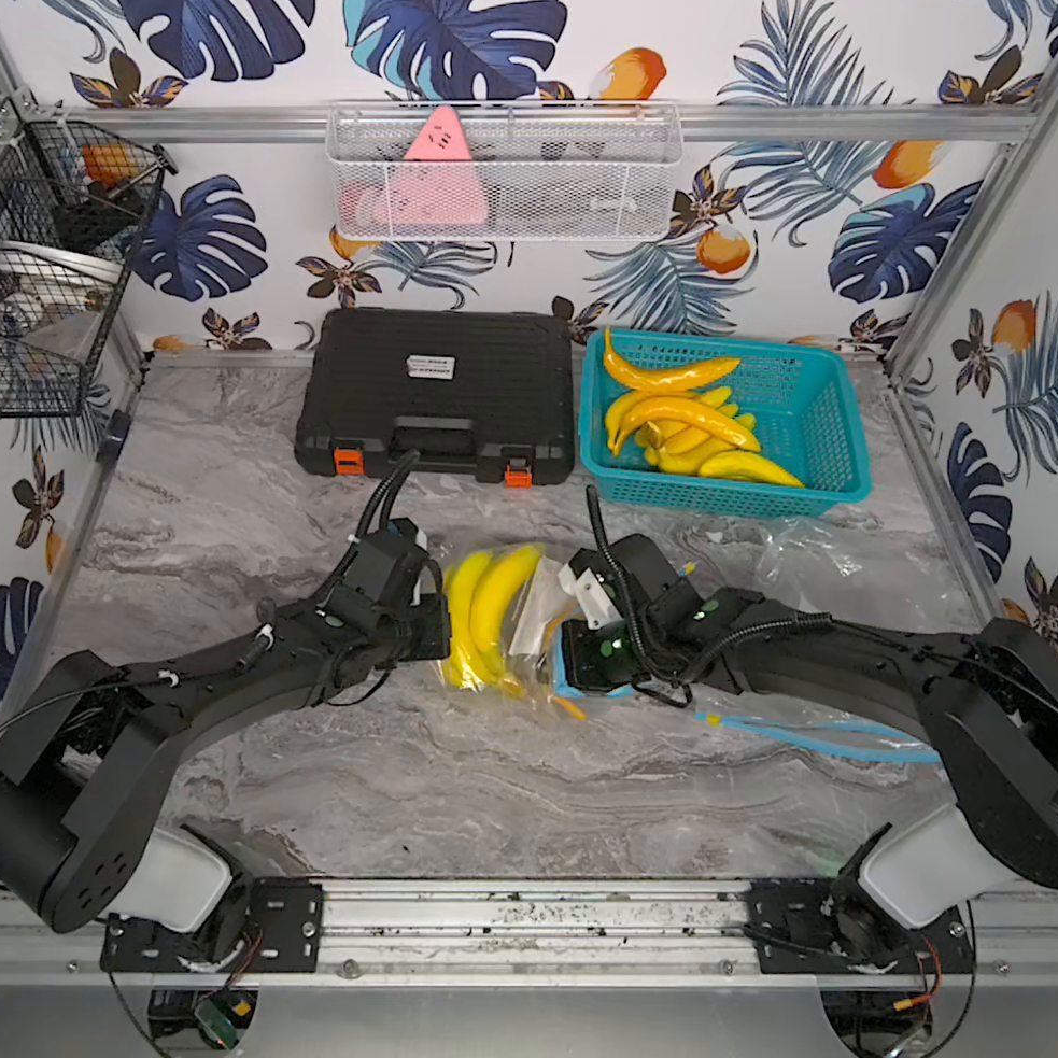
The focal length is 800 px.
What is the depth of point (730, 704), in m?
0.83
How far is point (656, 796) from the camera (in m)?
0.84
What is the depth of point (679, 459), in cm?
106.9
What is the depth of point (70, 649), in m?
0.95
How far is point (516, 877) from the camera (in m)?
0.80
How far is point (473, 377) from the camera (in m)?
1.11
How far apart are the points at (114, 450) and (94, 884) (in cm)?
78.5
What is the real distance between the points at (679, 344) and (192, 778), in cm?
81.6
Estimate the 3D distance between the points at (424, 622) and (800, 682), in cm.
37.0
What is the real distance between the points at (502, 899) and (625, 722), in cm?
22.2
